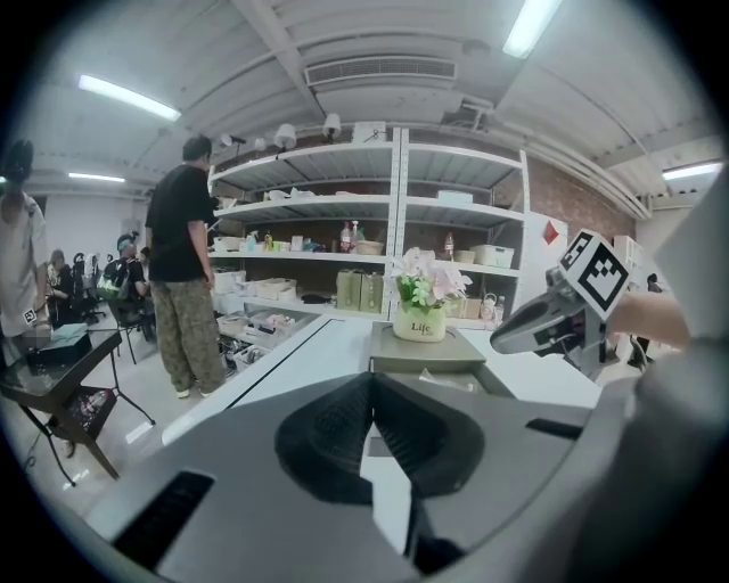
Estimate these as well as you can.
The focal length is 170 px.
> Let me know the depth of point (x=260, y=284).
142.1 centimetres
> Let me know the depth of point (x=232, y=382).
24.3 centimetres
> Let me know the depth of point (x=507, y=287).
121.6 centimetres
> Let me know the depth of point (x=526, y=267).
101.3 centimetres
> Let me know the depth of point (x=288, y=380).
28.0 centimetres
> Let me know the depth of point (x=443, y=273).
30.1 centimetres
